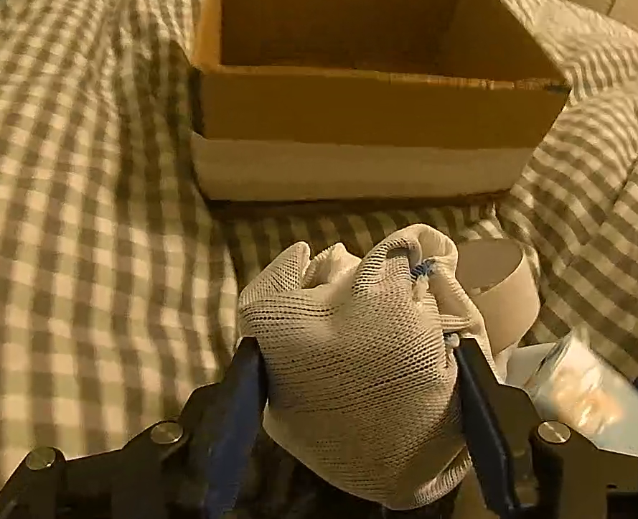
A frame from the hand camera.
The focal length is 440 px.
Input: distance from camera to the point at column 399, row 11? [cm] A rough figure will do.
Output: 34 centimeters
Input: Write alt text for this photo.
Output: A dark two-fingered gripper holds a bunched white knit item in front of an open cardboard box on checkered fabric.
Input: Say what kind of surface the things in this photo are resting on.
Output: They are resting on rumpled fabric with a checkered pattern, like bedding.
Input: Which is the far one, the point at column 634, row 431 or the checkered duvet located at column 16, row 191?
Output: the checkered duvet located at column 16, row 191
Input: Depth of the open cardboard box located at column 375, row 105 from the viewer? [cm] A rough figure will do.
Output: 21 centimeters
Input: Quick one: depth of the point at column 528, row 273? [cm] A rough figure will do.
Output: 20 centimeters
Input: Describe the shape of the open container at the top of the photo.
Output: It is rectangular, with straight sides and an open top.
